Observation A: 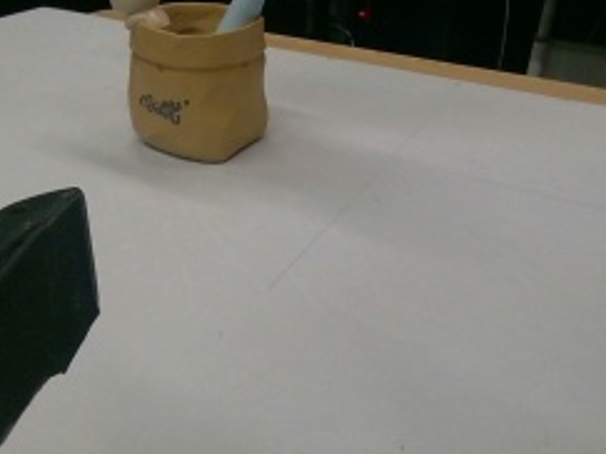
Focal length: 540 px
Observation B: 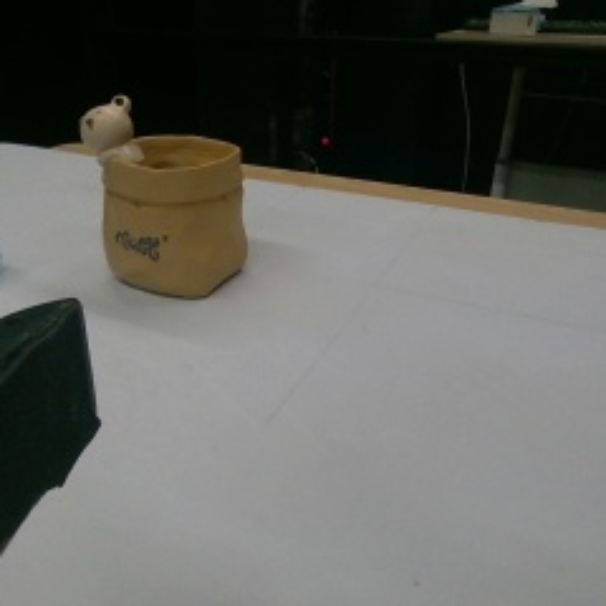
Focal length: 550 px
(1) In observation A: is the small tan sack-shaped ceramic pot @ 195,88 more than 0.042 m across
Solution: Yep
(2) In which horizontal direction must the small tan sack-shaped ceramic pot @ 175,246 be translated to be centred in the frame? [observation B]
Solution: Right
